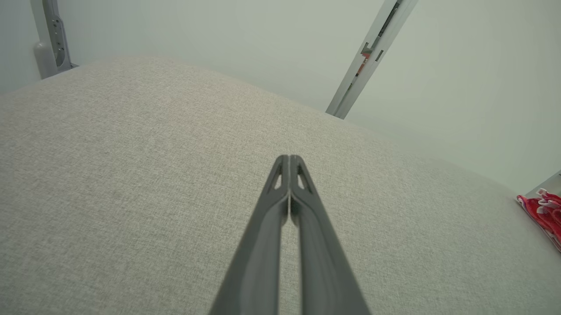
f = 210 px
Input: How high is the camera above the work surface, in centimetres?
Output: 18.9
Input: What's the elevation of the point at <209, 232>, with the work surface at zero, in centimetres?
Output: 0.0
